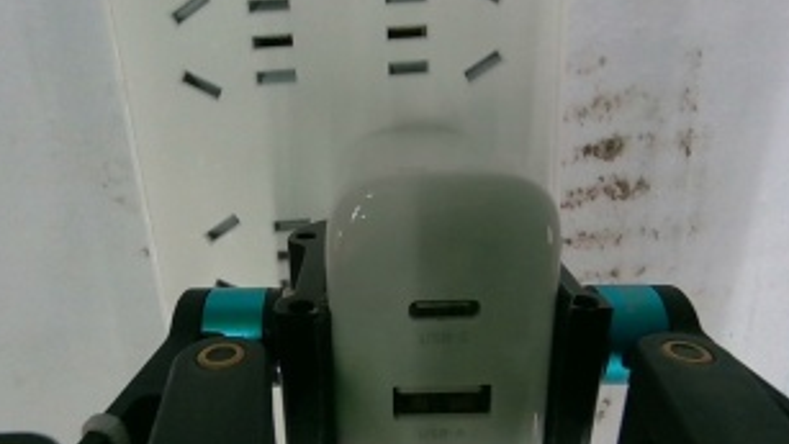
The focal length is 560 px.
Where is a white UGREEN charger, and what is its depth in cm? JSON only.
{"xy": [443, 237], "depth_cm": 7.8}
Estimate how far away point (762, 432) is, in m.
0.060
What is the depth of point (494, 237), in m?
0.078
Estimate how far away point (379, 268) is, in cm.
8.0
